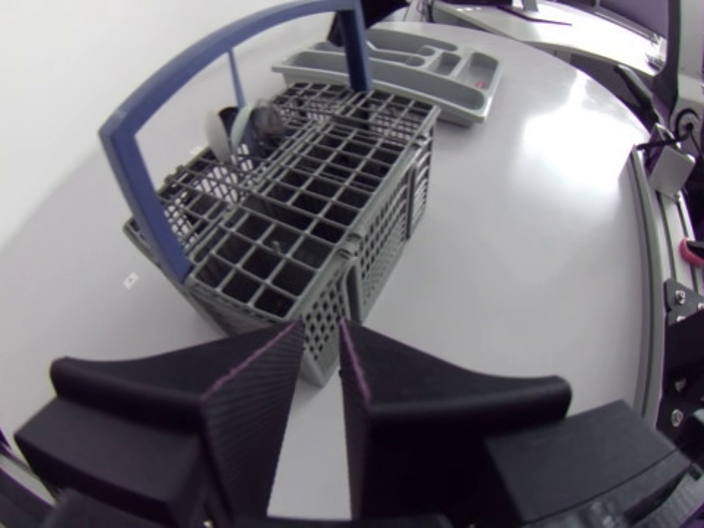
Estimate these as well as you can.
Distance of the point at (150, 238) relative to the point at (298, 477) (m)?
0.186
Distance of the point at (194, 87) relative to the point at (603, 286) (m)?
0.819
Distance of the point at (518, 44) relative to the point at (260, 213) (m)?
0.923
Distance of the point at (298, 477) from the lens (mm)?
200
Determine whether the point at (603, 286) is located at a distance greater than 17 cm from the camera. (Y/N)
Y
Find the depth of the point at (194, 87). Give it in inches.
24.1
